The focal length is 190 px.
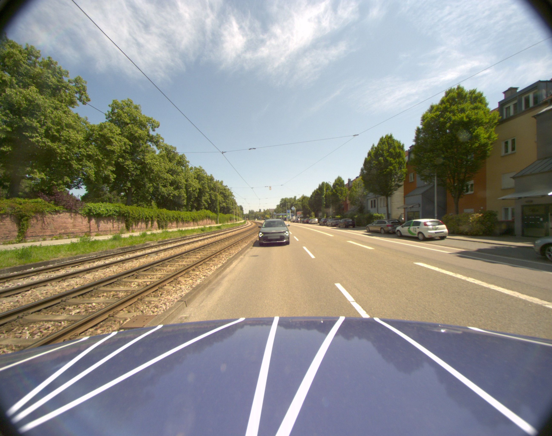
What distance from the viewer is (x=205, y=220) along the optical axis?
4452 centimetres

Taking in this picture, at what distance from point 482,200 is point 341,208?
93.0 feet

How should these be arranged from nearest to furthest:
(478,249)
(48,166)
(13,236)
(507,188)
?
(478,249)
(13,236)
(48,166)
(507,188)

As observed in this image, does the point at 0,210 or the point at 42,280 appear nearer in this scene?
the point at 42,280

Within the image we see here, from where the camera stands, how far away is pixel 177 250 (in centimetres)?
1095

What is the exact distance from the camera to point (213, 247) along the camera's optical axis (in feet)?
39.4

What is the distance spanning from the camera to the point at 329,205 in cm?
4691

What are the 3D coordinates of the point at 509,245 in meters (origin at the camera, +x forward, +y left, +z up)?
(10.61, -12.74, -1.36)

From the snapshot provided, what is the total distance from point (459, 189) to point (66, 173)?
33.2m

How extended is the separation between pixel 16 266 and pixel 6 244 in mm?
8189

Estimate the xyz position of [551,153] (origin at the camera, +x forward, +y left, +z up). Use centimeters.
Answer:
(1213, -1715, 418)

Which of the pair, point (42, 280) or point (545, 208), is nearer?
point (42, 280)

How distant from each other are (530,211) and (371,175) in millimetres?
15182

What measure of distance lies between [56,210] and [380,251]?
813 inches

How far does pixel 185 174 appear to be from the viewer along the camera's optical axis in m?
38.8

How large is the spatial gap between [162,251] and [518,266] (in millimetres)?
14650

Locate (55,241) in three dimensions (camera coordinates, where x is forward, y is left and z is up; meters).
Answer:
(13.35, 15.30, -1.49)

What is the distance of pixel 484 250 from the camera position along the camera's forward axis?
33.4ft

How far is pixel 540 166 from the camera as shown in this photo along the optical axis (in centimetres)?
1225

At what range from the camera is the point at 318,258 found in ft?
25.6

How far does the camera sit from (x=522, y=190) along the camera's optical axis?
12.5 meters

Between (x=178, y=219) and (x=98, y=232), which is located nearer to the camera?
(x=98, y=232)

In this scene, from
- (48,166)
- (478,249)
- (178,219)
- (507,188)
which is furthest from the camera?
(178,219)
